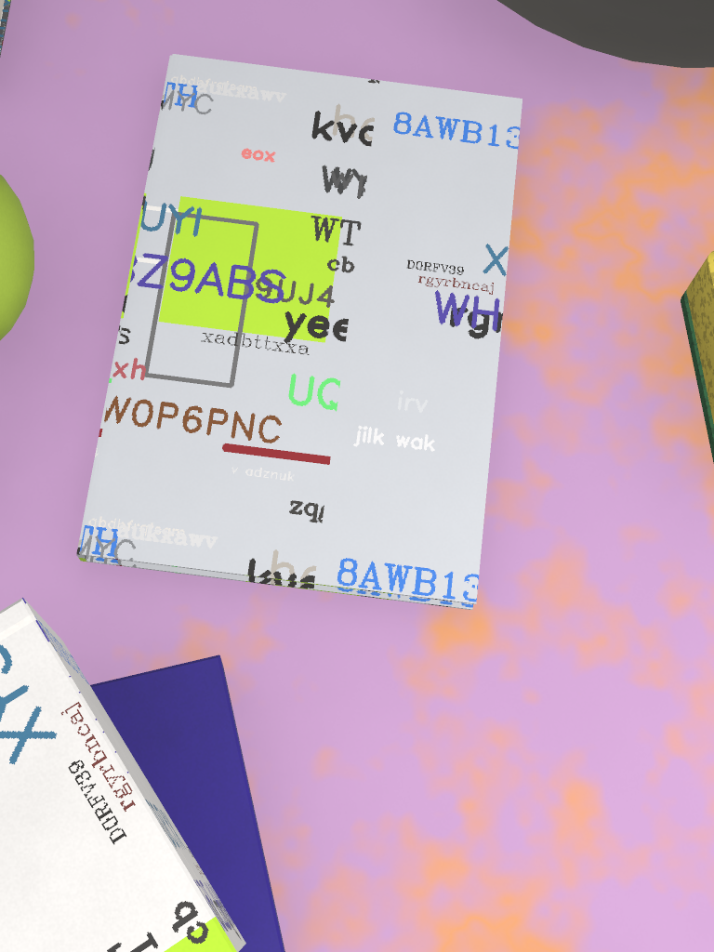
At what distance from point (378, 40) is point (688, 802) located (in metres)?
0.270

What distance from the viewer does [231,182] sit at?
428mm

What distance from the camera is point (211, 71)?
1.445 feet

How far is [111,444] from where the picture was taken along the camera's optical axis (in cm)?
40.0

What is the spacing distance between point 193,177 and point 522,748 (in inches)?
8.14

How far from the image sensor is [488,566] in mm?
403

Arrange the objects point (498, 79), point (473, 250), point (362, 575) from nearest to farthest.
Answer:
point (362, 575), point (473, 250), point (498, 79)

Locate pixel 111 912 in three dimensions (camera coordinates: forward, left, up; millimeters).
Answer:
(294, 54, -97)

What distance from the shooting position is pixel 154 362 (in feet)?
1.341

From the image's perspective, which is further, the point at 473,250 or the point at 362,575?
the point at 473,250

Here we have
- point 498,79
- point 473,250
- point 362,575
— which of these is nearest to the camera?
point 362,575

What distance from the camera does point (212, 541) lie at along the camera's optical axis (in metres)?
0.393

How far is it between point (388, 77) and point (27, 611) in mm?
236

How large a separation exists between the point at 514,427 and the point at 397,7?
0.518 ft

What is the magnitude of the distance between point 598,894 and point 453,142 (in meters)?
0.239

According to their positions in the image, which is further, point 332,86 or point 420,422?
point 332,86

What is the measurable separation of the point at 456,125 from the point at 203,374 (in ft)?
0.393

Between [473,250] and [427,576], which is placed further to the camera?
[473,250]

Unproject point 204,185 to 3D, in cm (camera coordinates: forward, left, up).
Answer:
(42.8, 4.9, 9.3)

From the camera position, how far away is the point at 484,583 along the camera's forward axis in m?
0.402

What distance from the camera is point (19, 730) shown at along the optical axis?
1.000 ft

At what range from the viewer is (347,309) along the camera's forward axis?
0.417m

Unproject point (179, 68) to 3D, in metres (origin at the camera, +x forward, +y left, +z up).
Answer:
(0.440, 0.059, 0.135)
